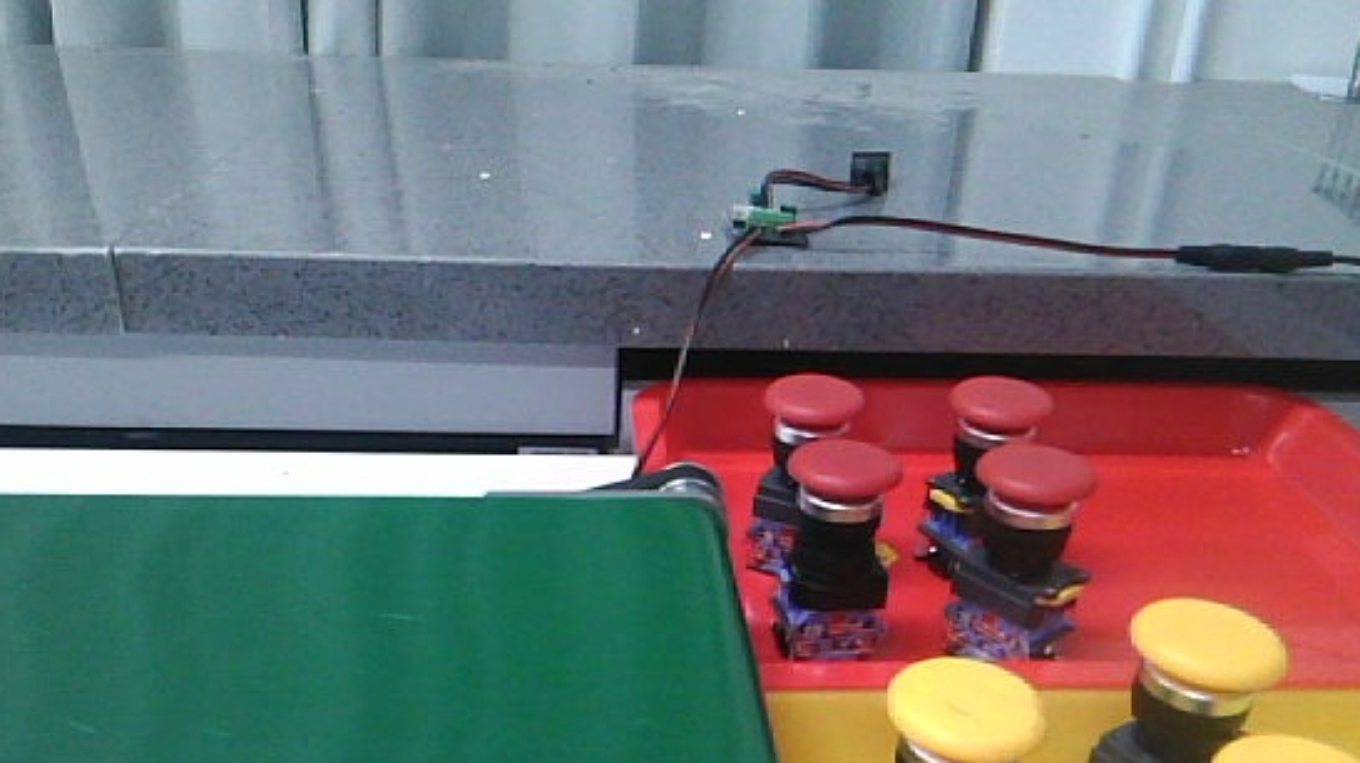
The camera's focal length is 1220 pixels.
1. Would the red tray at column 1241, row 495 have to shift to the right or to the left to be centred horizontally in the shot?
Left.
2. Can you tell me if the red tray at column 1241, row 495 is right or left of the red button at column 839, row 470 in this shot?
Right.
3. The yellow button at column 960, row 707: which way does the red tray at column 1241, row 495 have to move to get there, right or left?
Left.
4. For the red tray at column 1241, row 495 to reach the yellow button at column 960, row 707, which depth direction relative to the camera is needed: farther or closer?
Closer.
